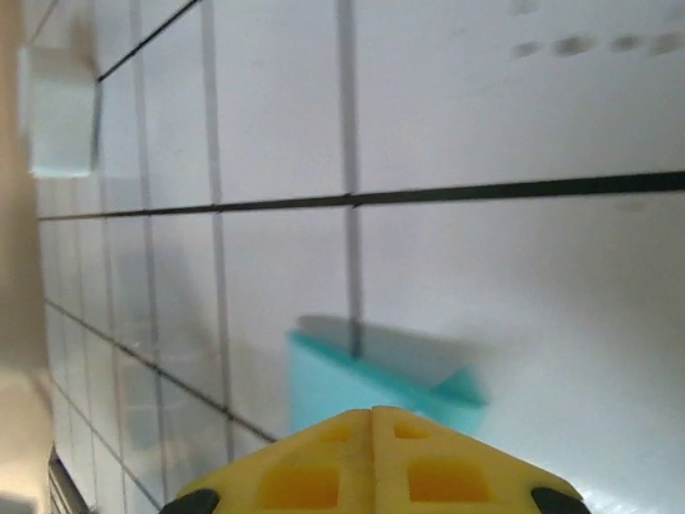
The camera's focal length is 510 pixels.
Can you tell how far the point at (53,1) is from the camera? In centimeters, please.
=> 47.8 cm
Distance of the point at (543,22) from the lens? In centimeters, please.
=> 10.8 cm
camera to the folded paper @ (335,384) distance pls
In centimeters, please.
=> 17.1 cm
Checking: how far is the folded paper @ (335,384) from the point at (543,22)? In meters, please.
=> 0.123 m
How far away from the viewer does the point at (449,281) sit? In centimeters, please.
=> 13.5 cm
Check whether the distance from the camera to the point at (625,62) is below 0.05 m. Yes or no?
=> no
